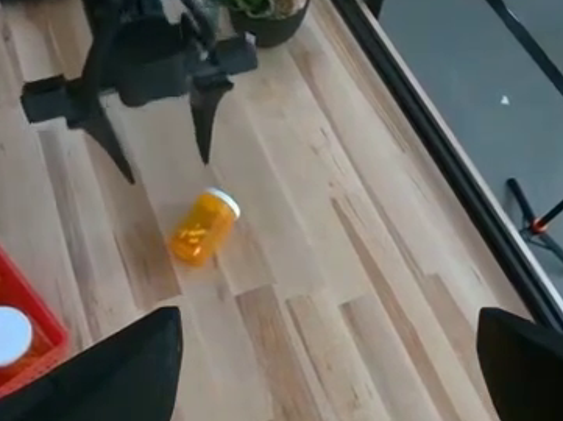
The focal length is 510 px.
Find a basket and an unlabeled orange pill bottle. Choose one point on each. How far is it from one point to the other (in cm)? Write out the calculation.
Basket: pixel (16, 293), depth ~ 40.4 cm
Unlabeled orange pill bottle: pixel (203, 229), depth ~ 47.7 cm
Offset across the image ~ 14.8 cm
Depth offset = 47.7 - 40.4 = 7.3 cm
Distance = sqrt(offset across the image**2 + depth offset**2) = sqrt(14.8**2 + 7.3**2) = 16.5 cm
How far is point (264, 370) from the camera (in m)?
0.46
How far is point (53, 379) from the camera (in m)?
0.07
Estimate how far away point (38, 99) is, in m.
0.36
